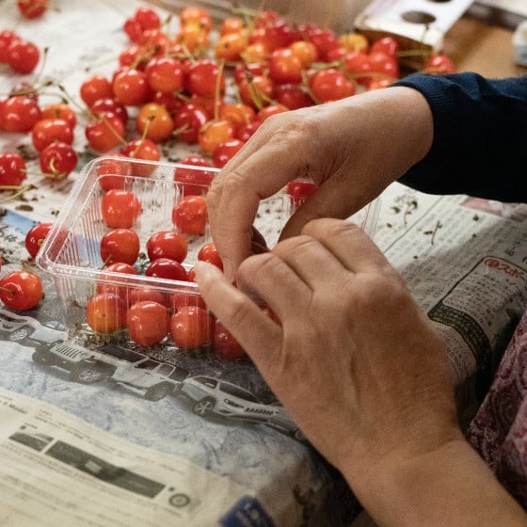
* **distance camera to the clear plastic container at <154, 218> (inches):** 26.1
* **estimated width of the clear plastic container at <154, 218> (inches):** 3.8
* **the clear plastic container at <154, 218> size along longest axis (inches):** 6.7
